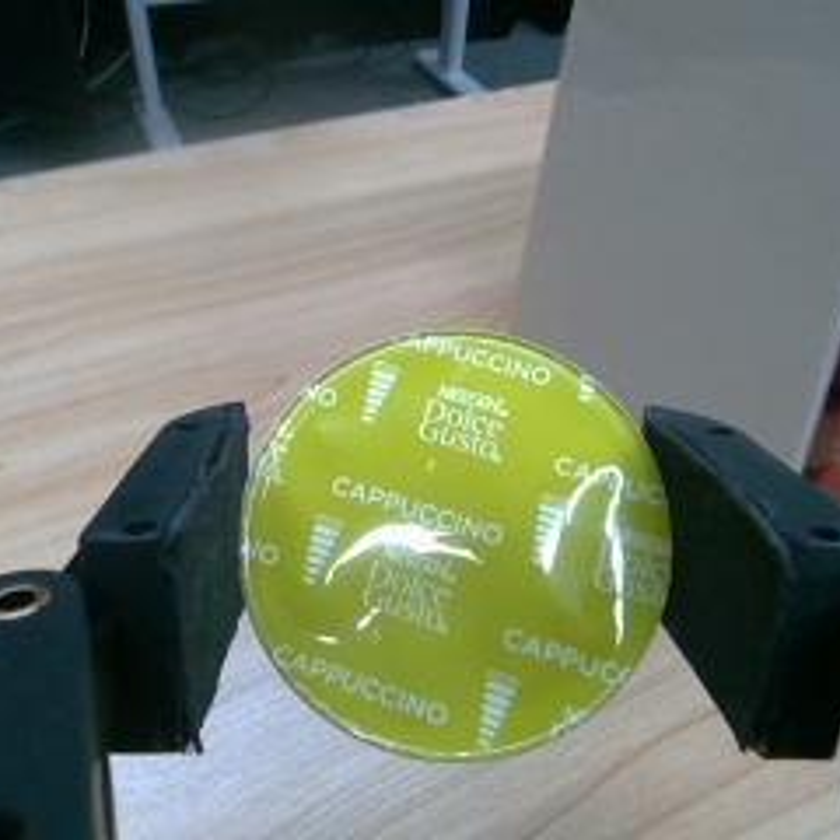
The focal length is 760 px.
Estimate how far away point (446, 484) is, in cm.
8.7
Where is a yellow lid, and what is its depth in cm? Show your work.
Pixel: (456, 533)
Opposite edges: (456, 334), (456, 757)
Apparent size = 757 − 334 = 423 px
Real size ≈ 4.9 cm
Distance = focal length × real size / apparent size = 760 × 4.9 / 423 = 8.8 cm
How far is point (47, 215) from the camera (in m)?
0.332
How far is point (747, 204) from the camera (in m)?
0.153
